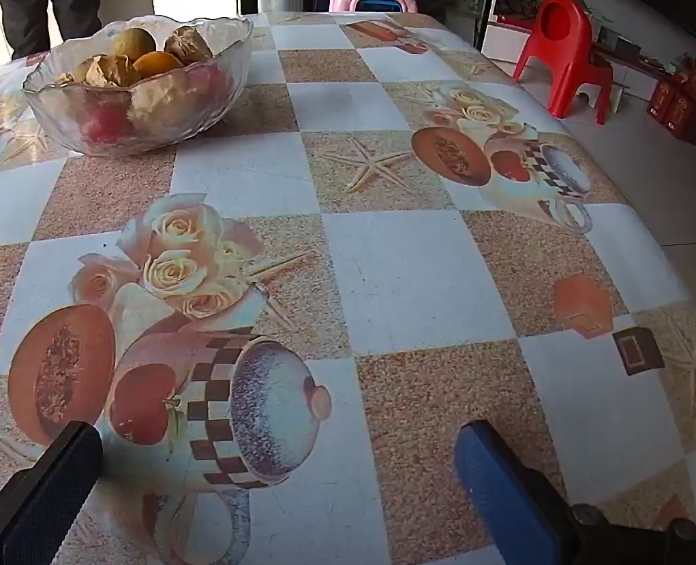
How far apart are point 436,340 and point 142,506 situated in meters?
0.104

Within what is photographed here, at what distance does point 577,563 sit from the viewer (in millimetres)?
52

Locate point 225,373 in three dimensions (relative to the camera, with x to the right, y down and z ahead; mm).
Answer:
(-37, 28, 120)

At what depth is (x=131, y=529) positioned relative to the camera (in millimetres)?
86

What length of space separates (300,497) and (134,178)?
15.8 cm

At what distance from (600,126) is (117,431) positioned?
88.52 inches

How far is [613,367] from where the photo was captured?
0.138 meters

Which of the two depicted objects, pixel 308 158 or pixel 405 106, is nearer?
pixel 308 158

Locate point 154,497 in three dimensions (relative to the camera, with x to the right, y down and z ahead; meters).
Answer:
(-0.050, 0.058, 0.093)

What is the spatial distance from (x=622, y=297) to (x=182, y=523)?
7.48 inches

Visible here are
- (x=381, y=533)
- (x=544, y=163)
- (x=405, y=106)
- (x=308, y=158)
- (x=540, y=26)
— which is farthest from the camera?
(x=540, y=26)

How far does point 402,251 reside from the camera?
6.37 inches

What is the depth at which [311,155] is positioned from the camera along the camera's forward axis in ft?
0.644

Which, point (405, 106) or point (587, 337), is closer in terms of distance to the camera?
point (587, 337)

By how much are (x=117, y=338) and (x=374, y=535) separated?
101 mm

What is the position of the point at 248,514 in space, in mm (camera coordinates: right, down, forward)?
(-24, 61, 95)

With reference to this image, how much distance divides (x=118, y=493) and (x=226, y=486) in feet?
0.102

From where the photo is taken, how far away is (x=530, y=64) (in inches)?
72.16

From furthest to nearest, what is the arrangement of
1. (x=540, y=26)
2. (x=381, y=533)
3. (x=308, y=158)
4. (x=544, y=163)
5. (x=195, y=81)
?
1. (x=540, y=26)
2. (x=544, y=163)
3. (x=308, y=158)
4. (x=195, y=81)
5. (x=381, y=533)

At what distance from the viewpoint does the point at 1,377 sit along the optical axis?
10.4 centimetres

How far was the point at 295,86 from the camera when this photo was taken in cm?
24.6

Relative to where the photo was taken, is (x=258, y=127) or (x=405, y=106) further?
(x=405, y=106)

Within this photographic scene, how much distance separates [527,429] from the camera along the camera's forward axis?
121mm
